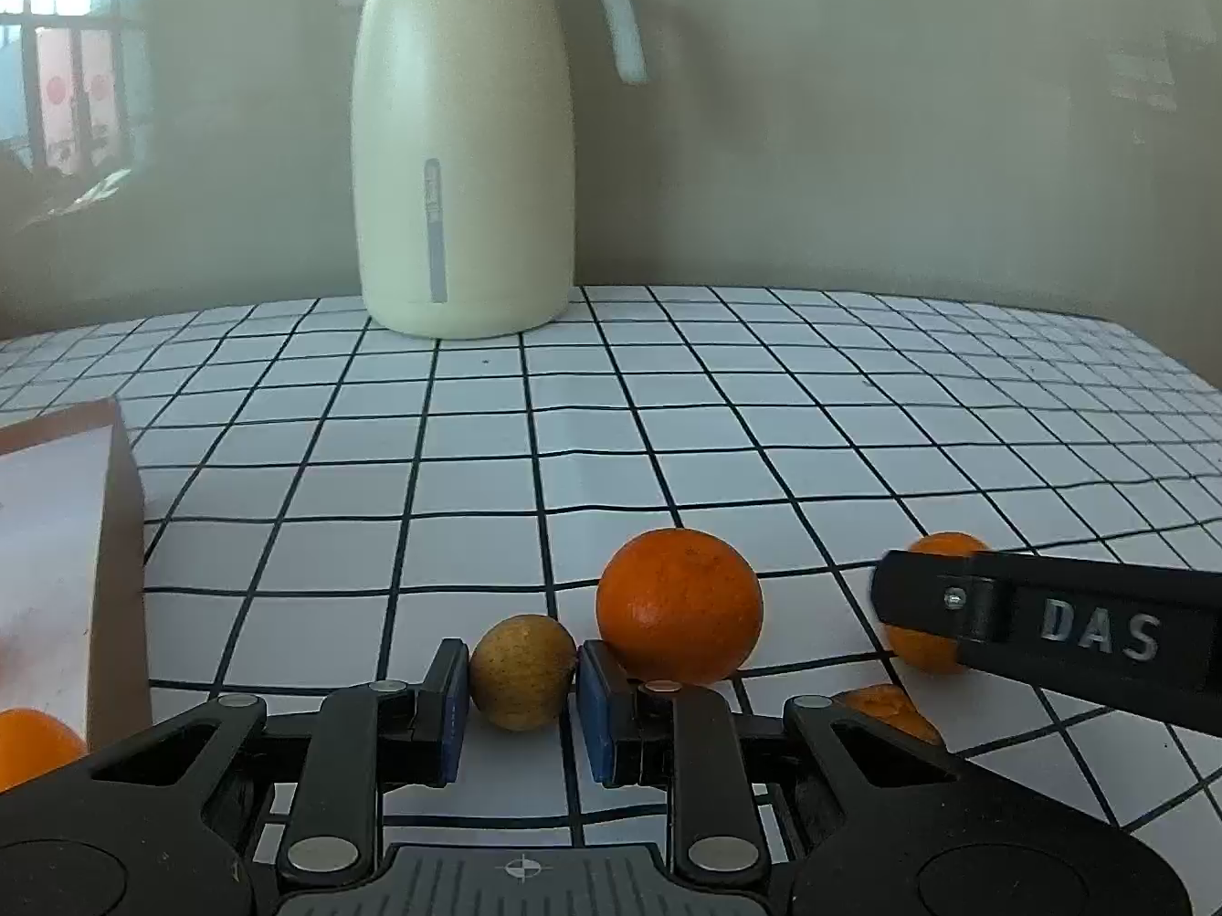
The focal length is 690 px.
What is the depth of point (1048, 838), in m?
0.05
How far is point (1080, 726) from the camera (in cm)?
14.1
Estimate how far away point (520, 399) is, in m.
0.32
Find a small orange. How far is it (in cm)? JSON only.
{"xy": [23, 753], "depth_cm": 11.0}
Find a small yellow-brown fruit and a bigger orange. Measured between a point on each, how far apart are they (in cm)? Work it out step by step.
Small yellow-brown fruit: pixel (522, 671), depth: about 14.0 cm
Bigger orange: pixel (678, 618), depth: about 15.1 cm
Offset across the image: about 3.6 cm
Depth offset = 15.1 - 14.0 = 1.1 cm
Total distance = sqrt(offset across the image^2 + depth offset^2) = sqrt(3.6^2 + 1.1^2) = 3.8 cm
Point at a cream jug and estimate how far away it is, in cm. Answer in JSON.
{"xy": [466, 164], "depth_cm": 32.9}
